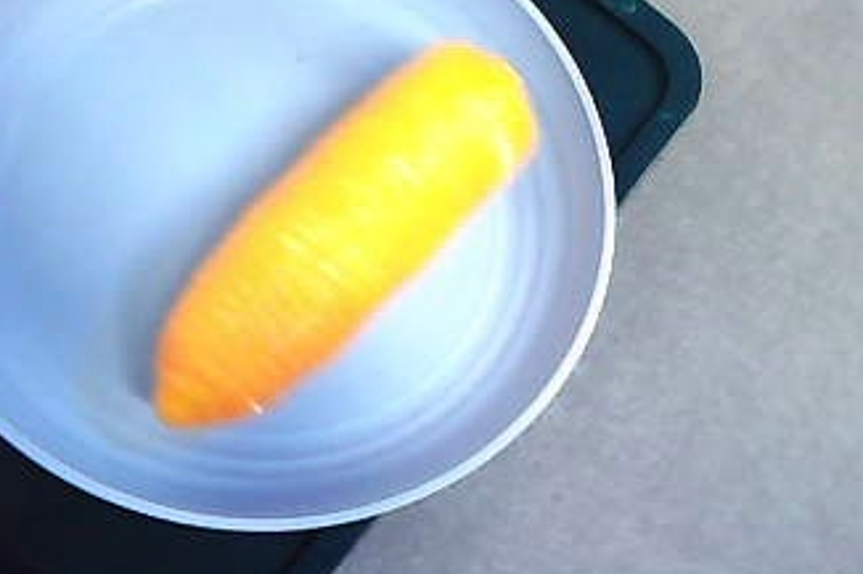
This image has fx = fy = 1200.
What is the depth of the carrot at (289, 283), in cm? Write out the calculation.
Real span ≈ 14.7 cm
Opposite edges: (160, 413), (510, 63)
Span in pixels = √((510 - 160)² + (413 - 63)²) = 495 px
Distance = focal length · real span / span in pixels = 1200 · 14.7 / 495 = 35.6 cm
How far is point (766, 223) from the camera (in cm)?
41.1
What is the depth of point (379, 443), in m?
0.349
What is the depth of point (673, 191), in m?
0.408
